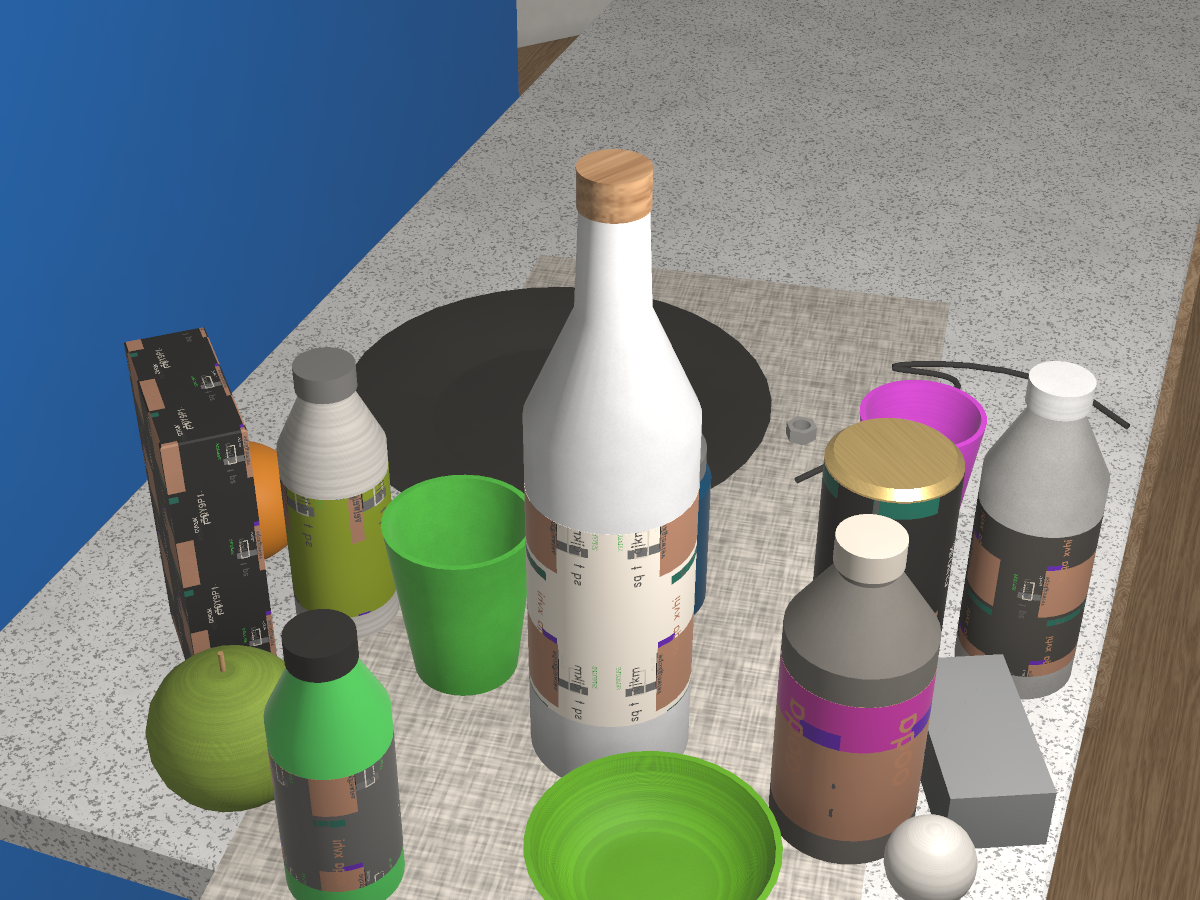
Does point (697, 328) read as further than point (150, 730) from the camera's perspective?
Yes

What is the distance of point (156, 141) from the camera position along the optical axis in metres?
1.38

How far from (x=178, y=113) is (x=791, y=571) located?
67.4 centimetres

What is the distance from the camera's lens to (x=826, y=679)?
0.76 meters

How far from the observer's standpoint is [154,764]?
0.82 meters

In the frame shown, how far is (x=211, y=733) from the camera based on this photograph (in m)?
0.80

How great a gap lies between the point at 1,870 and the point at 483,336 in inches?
23.08

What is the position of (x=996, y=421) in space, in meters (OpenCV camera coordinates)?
(0.238, -0.017, 1.102)

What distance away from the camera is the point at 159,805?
0.84 metres

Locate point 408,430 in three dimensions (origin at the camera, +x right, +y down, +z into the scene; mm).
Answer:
(-112, -11, 1076)

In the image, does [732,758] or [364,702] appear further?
[732,758]

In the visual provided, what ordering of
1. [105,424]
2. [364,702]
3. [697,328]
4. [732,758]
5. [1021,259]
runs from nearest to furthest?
1. [364,702]
2. [732,758]
3. [697,328]
4. [1021,259]
5. [105,424]

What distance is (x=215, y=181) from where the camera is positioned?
1472 mm

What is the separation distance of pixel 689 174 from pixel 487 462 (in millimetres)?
396

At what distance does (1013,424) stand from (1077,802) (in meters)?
1.40

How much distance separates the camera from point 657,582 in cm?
78.9

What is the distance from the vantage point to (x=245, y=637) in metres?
0.86
